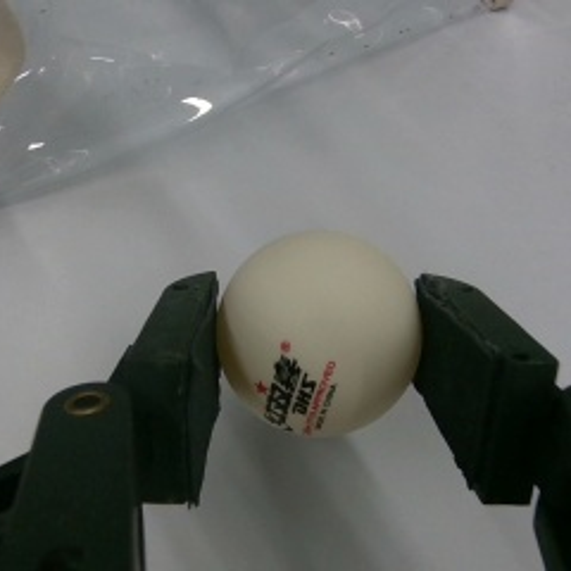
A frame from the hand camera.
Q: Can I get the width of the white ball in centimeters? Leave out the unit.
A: 3.3
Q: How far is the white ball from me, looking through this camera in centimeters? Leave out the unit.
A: 7.2
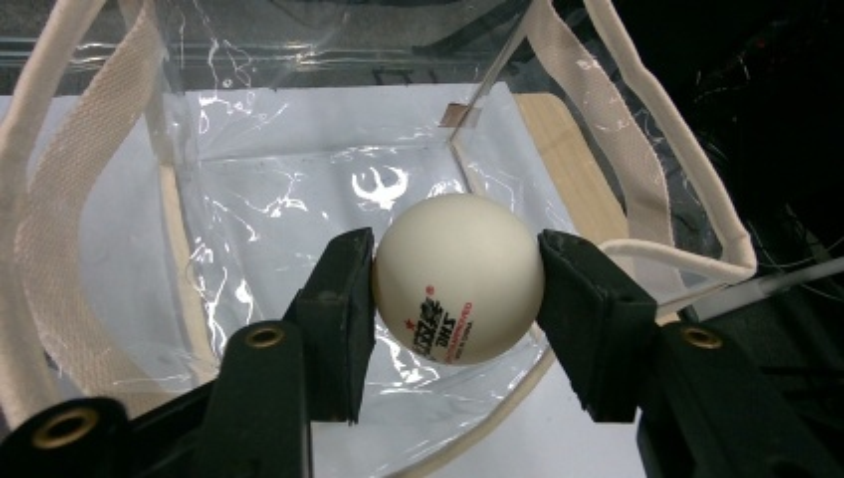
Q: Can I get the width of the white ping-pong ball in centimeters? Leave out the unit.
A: 3.3
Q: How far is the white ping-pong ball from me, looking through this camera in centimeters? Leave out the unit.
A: 7.2
